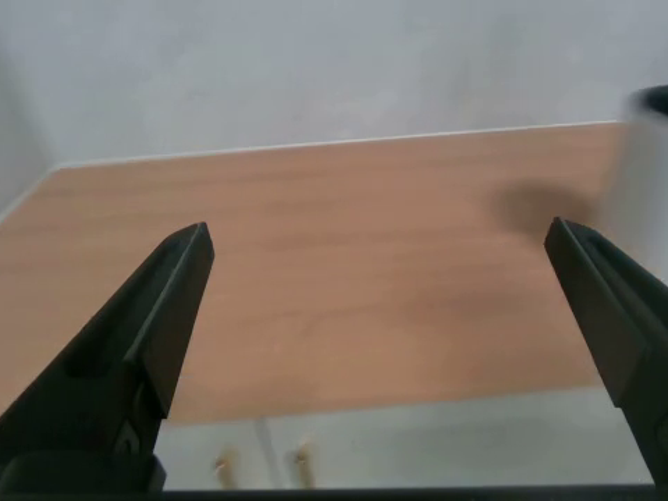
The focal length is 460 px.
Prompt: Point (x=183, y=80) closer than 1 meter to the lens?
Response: yes

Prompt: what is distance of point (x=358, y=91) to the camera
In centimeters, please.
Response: 85.3 centimeters

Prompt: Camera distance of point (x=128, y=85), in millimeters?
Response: 815 millimeters

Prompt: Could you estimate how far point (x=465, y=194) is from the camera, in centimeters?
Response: 71.4 centimeters

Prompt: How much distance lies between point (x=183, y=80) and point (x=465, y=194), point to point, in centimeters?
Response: 53.5 centimeters

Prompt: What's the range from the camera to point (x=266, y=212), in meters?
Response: 0.699 meters

